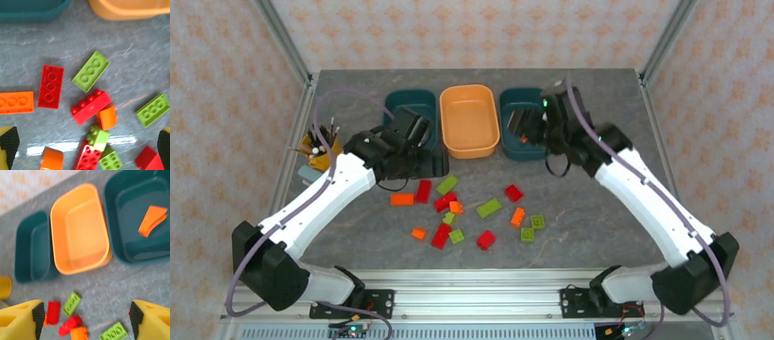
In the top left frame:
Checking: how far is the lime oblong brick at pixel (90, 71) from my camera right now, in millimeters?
The lime oblong brick at pixel (90, 71) sits about 262mm away.
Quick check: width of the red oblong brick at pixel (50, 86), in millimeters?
Approximately 31mm.
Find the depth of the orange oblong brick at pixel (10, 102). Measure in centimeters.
Approximately 23.5cm.
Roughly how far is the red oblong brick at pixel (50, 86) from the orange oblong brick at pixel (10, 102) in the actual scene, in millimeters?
Estimated: 65mm.
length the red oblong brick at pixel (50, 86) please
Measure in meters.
Around 0.063m, longest side.
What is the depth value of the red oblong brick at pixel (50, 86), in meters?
That's 0.238m.
